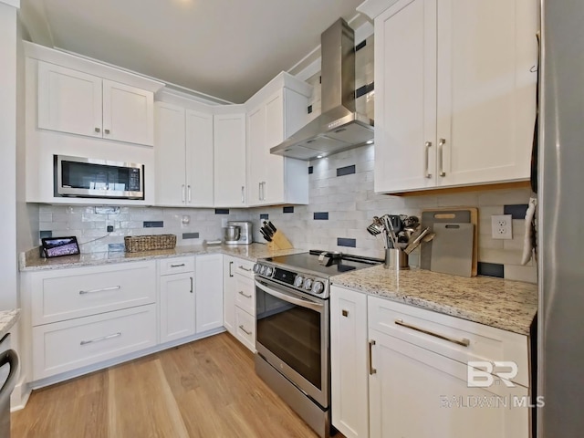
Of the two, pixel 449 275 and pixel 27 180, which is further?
pixel 27 180

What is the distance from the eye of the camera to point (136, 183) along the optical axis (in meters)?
2.35

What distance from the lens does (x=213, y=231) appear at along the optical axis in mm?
3229

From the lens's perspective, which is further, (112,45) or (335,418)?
(112,45)

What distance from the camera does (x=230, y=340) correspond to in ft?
8.28

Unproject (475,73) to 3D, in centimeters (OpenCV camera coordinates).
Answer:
(84, -66, 114)

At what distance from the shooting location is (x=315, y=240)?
95.7 inches

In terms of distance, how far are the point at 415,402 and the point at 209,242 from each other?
8.73ft

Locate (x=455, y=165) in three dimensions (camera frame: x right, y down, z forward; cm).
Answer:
(79, -26, 121)

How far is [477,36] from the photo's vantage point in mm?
1126

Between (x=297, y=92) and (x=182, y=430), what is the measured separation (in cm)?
272

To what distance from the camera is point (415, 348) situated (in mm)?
1033

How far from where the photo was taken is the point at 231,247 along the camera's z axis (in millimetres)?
2850

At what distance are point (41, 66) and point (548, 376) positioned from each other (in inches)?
129

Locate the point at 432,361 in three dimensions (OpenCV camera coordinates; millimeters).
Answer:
(551, 562, 986)

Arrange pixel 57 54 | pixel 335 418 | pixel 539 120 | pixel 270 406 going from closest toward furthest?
pixel 539 120
pixel 335 418
pixel 270 406
pixel 57 54

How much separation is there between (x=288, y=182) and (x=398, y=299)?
1.55m

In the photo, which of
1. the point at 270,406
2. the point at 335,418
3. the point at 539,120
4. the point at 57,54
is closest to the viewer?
the point at 539,120

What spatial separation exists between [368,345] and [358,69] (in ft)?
6.69

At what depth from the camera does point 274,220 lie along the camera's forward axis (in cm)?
299

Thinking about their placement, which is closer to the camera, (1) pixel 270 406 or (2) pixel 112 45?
(1) pixel 270 406

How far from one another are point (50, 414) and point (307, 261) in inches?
75.2

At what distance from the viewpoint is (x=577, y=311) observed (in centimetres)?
60
